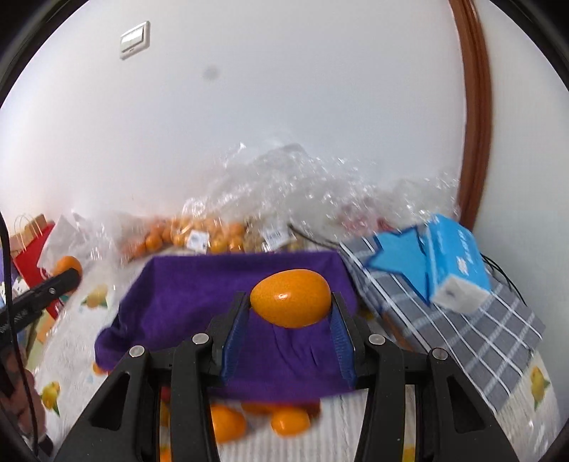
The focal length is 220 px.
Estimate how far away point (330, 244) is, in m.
0.364
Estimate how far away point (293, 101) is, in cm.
36.6
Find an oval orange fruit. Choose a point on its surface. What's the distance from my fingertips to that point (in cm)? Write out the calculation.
Where the fingertips would meet: at (290, 302), depth ≈ 12.9 cm
Oval orange fruit: at (290, 297), depth ≈ 9.7 cm
Ahead = object depth - fingertip depth = 9.7 - 12.9 = -3.2 cm
Right of the fingertips ≈ 0.0 cm
Down from the fingertips ≈ -1.1 cm
Distance = √(ahead² + right² + down²) = √((-3.2)² + 0.0² + (-1.1)²) = 3.4 cm
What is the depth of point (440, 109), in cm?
34.6
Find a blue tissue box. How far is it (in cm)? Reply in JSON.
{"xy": [455, 259], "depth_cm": 22.1}
